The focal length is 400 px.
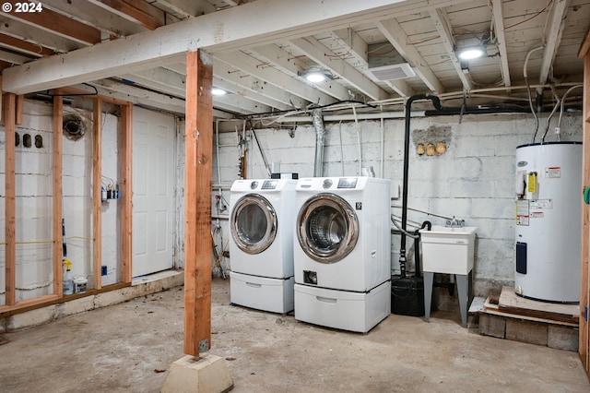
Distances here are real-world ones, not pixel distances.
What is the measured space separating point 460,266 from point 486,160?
1258mm

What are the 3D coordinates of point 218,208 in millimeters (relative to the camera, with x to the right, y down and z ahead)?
(-1143, 185, 5898)

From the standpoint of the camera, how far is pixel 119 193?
4.68 m

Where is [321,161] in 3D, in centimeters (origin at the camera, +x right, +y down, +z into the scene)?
(33, -43, 499)

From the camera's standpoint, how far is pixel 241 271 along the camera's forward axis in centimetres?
436

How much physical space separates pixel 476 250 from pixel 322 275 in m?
1.77

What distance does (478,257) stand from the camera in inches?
167

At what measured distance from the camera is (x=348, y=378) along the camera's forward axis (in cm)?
274

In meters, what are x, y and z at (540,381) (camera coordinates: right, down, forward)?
(1.67, 1.26, 2.71)

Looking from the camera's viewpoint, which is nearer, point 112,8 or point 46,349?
point 112,8

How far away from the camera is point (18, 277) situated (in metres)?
3.86

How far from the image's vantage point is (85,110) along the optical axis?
4.42 meters

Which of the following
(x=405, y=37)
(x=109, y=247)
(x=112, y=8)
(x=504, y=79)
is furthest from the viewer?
(x=109, y=247)

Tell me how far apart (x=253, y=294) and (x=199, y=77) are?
255cm

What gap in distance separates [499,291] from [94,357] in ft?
12.5

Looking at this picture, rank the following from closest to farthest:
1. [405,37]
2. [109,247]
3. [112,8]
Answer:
[112,8]
[405,37]
[109,247]

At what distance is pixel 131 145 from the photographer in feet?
15.6

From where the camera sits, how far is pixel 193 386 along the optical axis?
2291 mm

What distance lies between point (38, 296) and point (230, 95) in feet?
9.74

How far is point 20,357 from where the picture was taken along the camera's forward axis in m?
3.04

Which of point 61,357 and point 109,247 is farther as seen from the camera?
point 109,247

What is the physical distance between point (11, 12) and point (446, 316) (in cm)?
439
